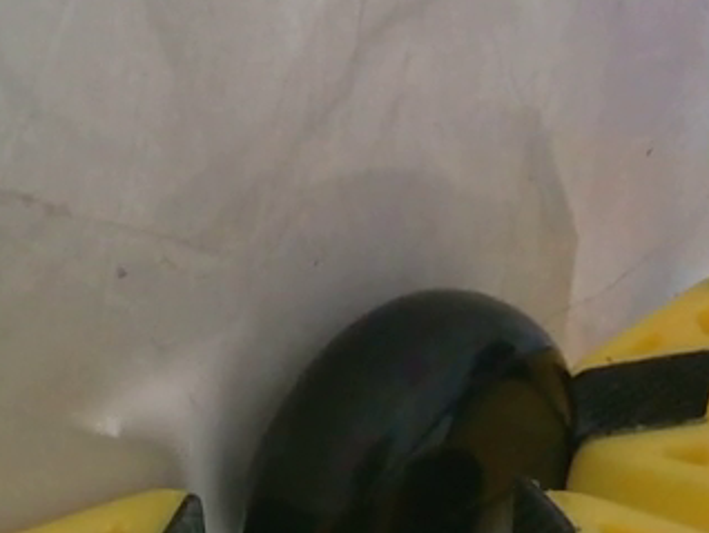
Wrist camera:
the spot at pixel (119, 440) depth (mm): 88
straight-line distance the spot at pixel (348, 94) to the spot at pixel (212, 168) (mm): 19
Distance (the spot at pixel (707, 427), the spot at pixel (295, 473)) (mm): 52
the spot at pixel (212, 168) distance to camera (mm): 85
the spot at pixel (348, 94) distance to camera (mm): 95
